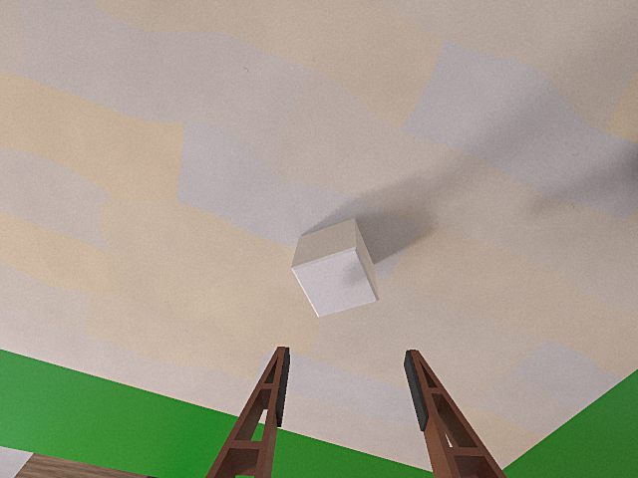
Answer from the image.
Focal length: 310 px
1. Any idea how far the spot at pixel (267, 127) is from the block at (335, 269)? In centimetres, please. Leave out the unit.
7.8
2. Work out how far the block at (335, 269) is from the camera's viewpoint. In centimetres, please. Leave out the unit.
15.2
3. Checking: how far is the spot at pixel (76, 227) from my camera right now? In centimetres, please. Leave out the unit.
19.1
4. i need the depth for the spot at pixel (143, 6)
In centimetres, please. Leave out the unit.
13.5
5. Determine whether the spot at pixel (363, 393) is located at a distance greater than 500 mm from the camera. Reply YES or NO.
NO
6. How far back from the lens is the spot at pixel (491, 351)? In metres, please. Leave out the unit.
0.216
